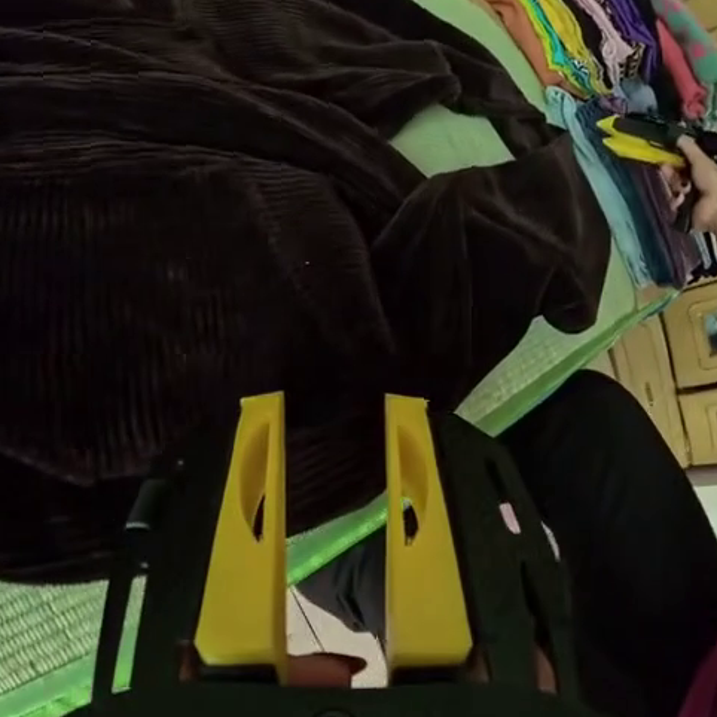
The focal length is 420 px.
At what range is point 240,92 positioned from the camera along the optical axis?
27.8 centimetres

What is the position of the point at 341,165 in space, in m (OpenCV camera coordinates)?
(-0.013, -0.162, 0.336)

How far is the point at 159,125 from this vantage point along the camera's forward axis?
247 mm

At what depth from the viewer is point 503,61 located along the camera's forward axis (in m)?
0.804

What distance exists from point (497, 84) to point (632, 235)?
53.7 cm

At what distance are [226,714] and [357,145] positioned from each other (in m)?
0.400

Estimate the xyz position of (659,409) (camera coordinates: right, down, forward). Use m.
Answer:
(1.599, 0.220, 1.891)

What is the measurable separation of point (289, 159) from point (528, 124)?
0.552 meters

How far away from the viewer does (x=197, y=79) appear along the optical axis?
256 mm

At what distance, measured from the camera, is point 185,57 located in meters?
0.269

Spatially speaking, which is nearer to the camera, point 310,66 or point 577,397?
point 310,66

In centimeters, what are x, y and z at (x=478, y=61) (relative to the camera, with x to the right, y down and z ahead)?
(18.6, -45.9, 55.0)

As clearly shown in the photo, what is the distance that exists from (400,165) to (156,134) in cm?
22.7

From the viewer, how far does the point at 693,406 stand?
5.624 feet

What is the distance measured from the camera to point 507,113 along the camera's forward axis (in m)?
0.618

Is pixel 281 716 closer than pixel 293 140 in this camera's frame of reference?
Yes

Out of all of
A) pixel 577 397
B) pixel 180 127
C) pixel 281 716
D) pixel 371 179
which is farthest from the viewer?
pixel 577 397

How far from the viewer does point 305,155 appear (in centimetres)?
31.8

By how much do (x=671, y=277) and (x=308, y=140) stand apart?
3.064ft

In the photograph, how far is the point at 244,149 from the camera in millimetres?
287

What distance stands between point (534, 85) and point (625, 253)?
1.528 ft

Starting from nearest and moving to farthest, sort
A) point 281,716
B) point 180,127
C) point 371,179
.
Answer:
point 281,716
point 180,127
point 371,179

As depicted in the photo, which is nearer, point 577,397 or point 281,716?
point 281,716
